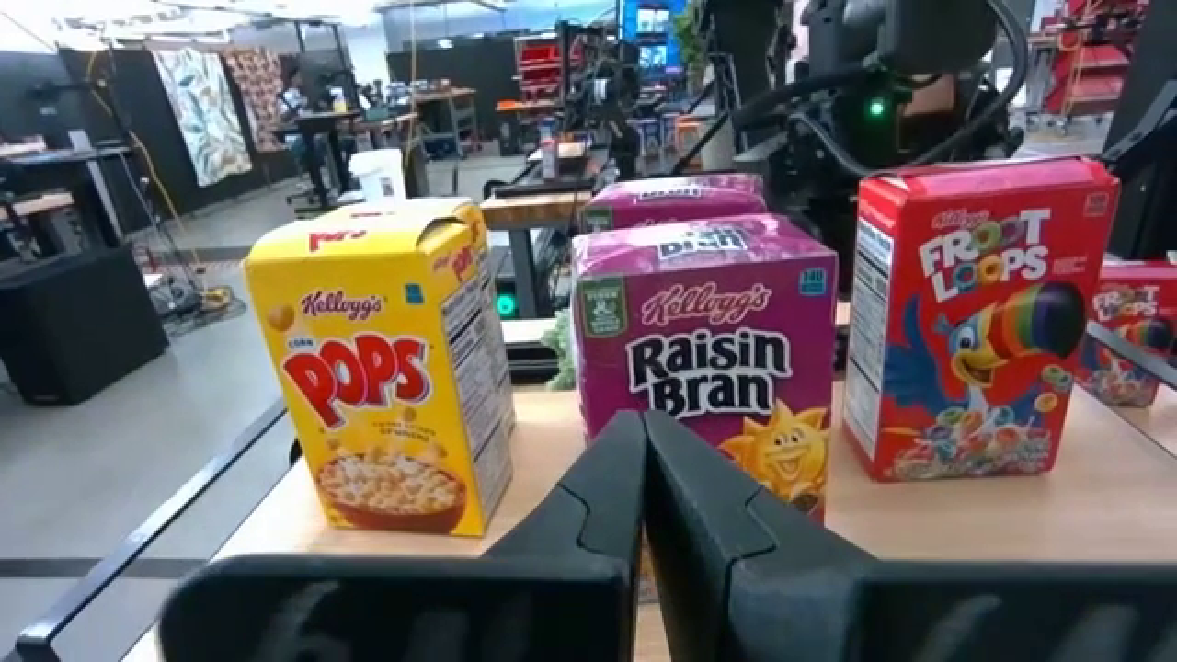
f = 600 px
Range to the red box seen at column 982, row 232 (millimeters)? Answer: It's 209 mm away.
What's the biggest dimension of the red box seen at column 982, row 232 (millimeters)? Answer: close to 126 mm
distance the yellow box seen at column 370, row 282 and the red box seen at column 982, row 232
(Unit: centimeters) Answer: approx 21.6 cm
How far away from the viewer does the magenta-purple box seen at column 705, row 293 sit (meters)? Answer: Its depth is about 0.163 m.
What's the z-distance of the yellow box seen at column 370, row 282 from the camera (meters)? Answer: Close to 0.207 m.
